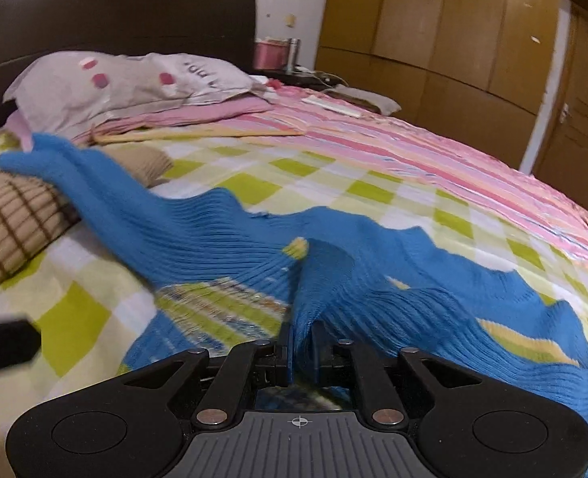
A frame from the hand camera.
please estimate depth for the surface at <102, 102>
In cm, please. 41.6 centimeters.
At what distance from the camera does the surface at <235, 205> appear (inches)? 9.9 inches.
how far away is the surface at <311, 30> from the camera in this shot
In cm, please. 182.3 centimeters.
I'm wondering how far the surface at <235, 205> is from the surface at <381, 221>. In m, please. 0.156 meters.
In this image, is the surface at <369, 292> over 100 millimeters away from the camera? Yep.
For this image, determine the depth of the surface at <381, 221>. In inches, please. 12.3 inches.
